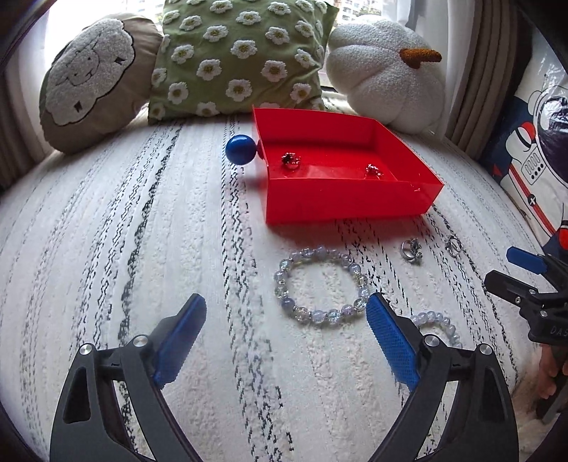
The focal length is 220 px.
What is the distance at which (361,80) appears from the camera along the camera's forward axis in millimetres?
369

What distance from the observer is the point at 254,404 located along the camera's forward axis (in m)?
0.107

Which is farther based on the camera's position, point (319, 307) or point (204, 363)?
point (319, 307)

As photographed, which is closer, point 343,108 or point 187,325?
point 187,325

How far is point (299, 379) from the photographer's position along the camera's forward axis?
120mm

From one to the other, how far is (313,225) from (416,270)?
112 mm

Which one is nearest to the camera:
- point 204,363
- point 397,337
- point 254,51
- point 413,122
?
point 397,337

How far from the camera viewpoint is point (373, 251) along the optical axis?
0.194 metres

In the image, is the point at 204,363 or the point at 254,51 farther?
the point at 254,51

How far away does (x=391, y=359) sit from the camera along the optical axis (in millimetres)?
75

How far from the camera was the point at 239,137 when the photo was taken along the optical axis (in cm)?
21.2

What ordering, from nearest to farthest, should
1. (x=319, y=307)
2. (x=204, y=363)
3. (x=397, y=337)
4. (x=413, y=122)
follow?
(x=397, y=337), (x=204, y=363), (x=319, y=307), (x=413, y=122)

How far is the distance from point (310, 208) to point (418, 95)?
430mm

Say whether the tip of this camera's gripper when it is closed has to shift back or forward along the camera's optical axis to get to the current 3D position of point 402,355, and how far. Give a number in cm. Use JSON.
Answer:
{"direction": "back", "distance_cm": 6.2}

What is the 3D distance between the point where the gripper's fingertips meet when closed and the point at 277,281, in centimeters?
3.2

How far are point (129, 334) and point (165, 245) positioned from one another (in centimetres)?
8.6

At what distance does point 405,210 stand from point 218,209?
0.202 meters

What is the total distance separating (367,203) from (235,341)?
16.4 cm

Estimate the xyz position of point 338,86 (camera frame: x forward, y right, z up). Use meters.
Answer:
(0.421, 0.131, 0.355)

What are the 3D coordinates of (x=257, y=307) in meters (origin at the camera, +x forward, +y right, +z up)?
(0.151, -0.019, -0.052)

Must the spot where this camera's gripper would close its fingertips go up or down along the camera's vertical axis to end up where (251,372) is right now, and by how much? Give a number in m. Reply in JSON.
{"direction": "down", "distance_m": 0.054}

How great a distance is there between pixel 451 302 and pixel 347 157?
239mm

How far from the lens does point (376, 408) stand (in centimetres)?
10.5

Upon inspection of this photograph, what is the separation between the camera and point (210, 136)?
0.314m

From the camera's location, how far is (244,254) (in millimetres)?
179

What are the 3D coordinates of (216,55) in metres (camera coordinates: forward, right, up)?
(0.283, -0.121, 0.329)

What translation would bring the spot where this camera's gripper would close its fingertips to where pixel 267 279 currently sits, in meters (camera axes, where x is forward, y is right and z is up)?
(0.036, -0.012, 0.001)
